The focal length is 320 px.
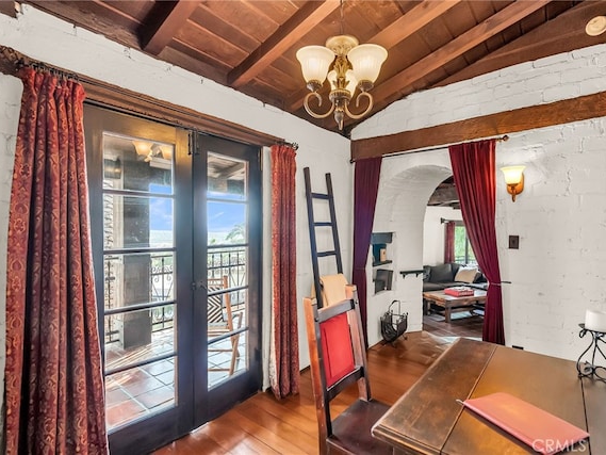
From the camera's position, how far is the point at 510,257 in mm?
2683

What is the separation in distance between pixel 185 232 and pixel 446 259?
691 cm

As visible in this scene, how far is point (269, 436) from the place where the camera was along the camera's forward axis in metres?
2.14

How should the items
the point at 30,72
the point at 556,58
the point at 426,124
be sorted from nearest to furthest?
1. the point at 30,72
2. the point at 556,58
3. the point at 426,124

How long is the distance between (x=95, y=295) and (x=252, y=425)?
4.67ft

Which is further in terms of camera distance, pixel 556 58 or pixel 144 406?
pixel 556 58

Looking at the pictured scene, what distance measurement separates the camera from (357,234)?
3.57 m

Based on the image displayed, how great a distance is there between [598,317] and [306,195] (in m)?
2.17

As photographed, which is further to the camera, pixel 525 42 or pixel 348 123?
pixel 348 123

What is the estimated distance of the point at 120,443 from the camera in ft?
6.16

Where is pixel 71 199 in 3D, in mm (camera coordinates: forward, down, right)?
(1512, -130, -1085)

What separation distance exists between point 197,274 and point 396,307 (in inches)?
111

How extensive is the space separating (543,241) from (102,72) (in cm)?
327

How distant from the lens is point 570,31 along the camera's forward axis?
238 centimetres

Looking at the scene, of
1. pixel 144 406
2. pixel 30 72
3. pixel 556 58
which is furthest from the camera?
pixel 556 58

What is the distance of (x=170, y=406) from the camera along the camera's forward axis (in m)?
2.12

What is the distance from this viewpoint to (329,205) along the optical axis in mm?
3249

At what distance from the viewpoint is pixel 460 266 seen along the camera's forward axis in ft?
22.5

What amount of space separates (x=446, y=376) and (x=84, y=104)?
2.25m

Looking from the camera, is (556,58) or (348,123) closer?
(556,58)

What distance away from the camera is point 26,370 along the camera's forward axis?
1.44 m

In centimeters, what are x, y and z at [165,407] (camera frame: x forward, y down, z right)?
(210, 118, -90)

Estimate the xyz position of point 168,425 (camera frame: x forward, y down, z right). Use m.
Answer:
(2.08, 1.29, -0.87)
